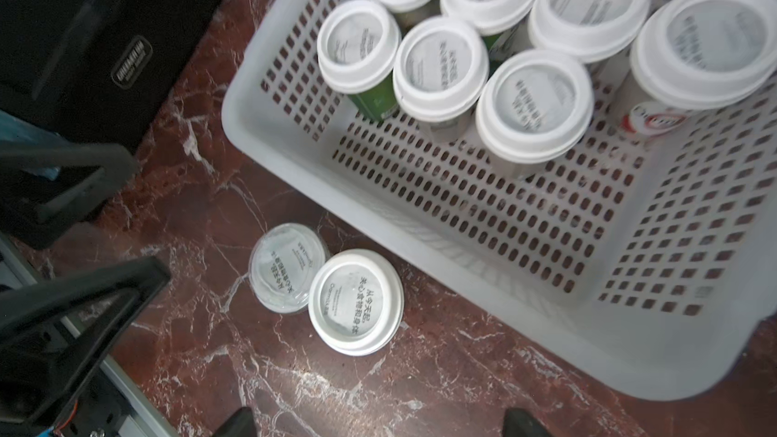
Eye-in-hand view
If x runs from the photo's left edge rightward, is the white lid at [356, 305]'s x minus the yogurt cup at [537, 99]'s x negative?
Yes.

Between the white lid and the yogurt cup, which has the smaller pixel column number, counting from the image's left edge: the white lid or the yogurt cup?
The white lid.

